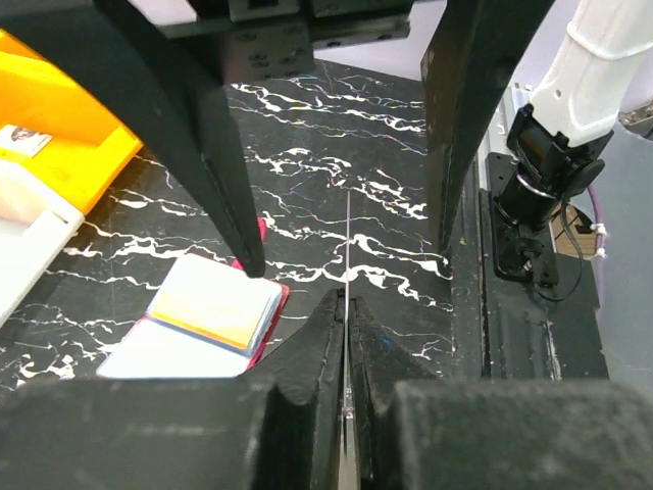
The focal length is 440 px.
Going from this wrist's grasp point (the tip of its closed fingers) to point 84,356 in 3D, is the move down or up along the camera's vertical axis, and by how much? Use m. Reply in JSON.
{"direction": "down", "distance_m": 0.071}

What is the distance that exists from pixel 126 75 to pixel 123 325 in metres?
0.324

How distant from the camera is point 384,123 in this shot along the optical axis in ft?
1.978

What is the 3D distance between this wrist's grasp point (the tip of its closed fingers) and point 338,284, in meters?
0.287

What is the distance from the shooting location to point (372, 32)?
0.405 feet

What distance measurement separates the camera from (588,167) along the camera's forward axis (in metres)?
0.407

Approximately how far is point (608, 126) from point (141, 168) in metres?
0.473

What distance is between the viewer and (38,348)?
366 millimetres

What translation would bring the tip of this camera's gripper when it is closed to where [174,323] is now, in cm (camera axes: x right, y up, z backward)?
(-13.0, -4.5, -21.8)

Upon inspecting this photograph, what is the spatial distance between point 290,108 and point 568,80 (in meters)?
0.347

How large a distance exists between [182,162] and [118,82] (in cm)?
3.0

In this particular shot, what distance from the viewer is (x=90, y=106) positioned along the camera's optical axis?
0.476m

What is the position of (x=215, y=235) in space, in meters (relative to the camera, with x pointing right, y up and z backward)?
(-0.111, 0.010, -0.455)

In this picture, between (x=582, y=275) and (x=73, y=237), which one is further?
(x=582, y=275)

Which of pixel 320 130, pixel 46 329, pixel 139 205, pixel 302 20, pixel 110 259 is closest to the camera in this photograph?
pixel 302 20

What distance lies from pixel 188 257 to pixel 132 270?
6.3 cm

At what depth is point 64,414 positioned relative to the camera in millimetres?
33

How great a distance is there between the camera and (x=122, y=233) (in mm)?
444

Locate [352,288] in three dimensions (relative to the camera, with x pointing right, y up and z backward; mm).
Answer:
(26, -43, -434)

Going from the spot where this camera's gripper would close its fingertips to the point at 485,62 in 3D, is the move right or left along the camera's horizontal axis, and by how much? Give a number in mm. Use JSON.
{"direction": "right", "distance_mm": 36}

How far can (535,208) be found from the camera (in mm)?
471

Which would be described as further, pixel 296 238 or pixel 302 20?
pixel 296 238

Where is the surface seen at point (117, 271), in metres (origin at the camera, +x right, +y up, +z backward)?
(-0.192, -0.024, -0.418)

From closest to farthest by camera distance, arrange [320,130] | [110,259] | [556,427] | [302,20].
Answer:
[556,427], [302,20], [110,259], [320,130]

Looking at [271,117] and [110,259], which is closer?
[110,259]

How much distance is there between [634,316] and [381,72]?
0.478 metres

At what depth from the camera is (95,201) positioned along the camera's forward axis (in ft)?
1.405
